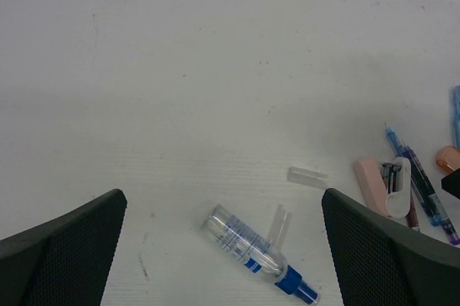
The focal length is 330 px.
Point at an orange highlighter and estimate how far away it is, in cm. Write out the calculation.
Pixel: (451, 158)
Endpoints: (441, 169), (458, 151)
Span in the image = sqrt((458 - 441)^2 + (169 - 151)^2) = 25 px
Physical span: about 2.7 cm
Distance = focal length * physical span / span in the image = 330 * 2.7 / 25 = 35.6 cm
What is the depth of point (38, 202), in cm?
32.1
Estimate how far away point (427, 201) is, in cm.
35.0
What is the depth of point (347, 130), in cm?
36.5
